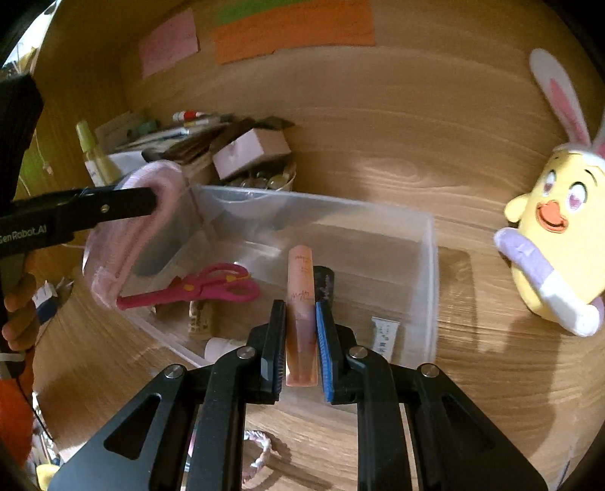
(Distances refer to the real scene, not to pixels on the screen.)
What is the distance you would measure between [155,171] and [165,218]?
1.34 inches

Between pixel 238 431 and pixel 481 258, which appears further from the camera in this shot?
pixel 481 258

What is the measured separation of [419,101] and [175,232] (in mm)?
310

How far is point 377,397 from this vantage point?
5.3 cm

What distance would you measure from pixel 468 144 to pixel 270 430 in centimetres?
33.7

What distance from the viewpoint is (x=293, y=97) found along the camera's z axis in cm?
24.3

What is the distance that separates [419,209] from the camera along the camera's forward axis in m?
0.278

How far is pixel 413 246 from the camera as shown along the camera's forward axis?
18.7 cm

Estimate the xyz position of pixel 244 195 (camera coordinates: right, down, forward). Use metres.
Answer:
(-0.053, -0.055, 0.227)

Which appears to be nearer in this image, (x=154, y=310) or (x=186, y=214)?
(x=154, y=310)

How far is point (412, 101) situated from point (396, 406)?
0.884 feet

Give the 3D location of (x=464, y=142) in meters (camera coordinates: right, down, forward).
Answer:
(0.189, -0.123, 0.195)

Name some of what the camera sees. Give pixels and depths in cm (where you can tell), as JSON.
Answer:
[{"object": "spray bottle", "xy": [92, 155]}, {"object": "small white tube", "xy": [385, 335], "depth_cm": 16.5}, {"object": "bin", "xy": [431, 272], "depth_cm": 12.7}, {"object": "pink box", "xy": [249, 150], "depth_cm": 24.0}, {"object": "yellow bunny-eared plush", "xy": [556, 241]}, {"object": "rope bag", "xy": [125, 241]}]

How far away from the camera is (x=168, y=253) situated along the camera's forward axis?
0.237 metres

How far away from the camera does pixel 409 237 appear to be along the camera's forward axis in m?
0.183

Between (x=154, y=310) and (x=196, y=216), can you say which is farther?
(x=196, y=216)

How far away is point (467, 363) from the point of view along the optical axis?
0.458ft

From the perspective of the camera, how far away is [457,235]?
24.6 centimetres
